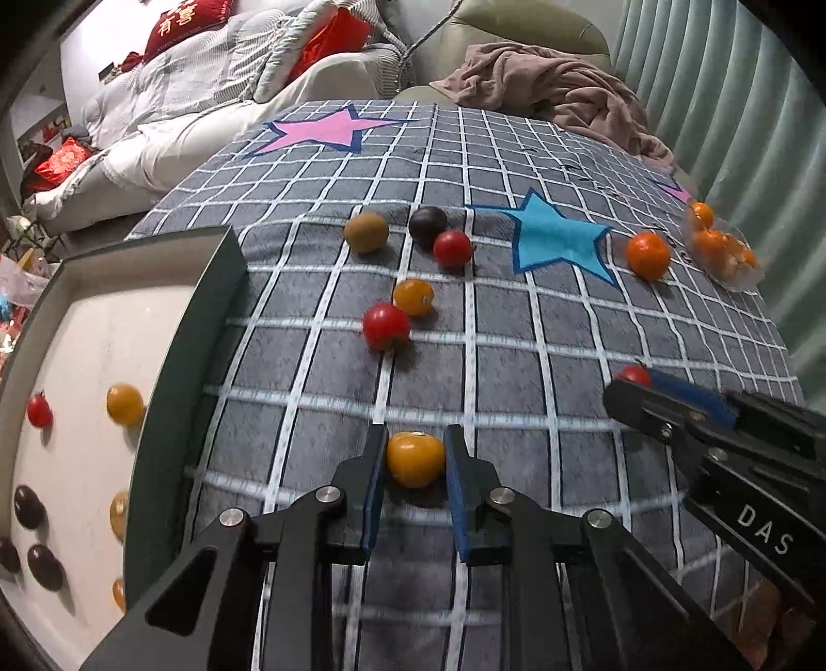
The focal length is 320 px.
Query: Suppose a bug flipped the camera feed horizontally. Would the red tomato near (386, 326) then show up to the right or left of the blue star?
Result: right
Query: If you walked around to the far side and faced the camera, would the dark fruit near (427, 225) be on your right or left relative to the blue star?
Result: right
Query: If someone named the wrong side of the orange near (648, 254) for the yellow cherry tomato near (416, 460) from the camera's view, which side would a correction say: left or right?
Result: left
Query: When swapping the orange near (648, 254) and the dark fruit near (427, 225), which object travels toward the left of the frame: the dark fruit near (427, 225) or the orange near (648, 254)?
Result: the orange
